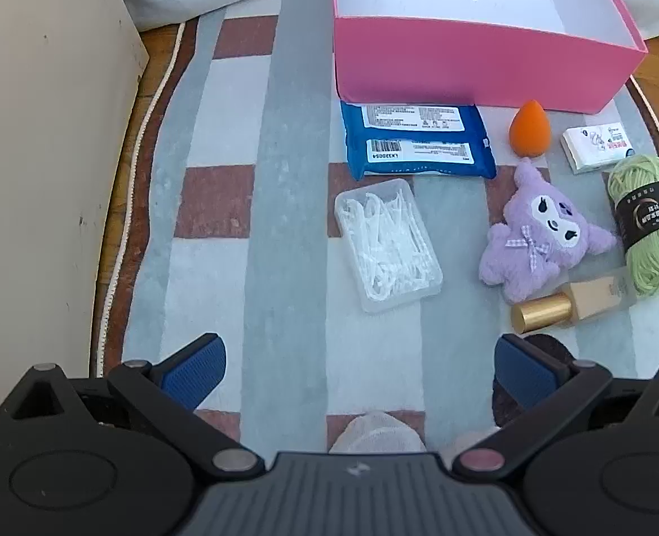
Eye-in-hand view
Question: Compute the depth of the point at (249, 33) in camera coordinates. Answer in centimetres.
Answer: 41.4

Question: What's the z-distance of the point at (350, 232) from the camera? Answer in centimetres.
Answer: 32.9

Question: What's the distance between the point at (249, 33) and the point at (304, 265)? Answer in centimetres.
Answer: 27.9

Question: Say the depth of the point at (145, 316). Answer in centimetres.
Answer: 32.8

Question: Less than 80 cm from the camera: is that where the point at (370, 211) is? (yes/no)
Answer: yes

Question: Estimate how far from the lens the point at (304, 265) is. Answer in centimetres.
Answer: 33.6

